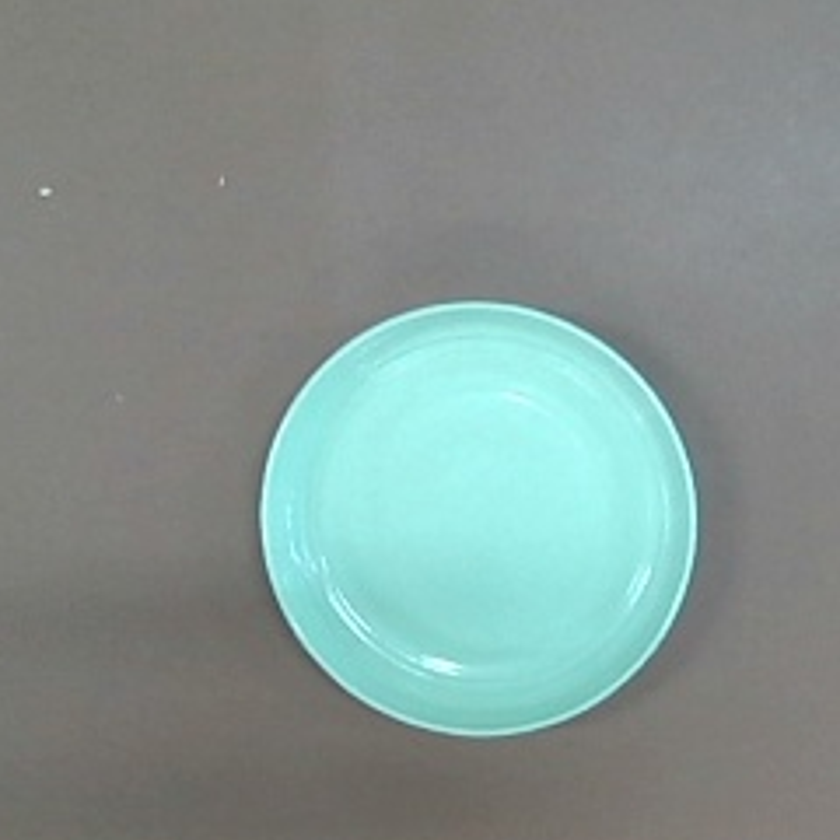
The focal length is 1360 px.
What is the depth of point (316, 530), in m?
0.633
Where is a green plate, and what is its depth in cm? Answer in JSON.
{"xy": [477, 481], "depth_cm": 63.5}
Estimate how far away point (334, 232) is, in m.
0.619
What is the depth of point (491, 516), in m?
0.638
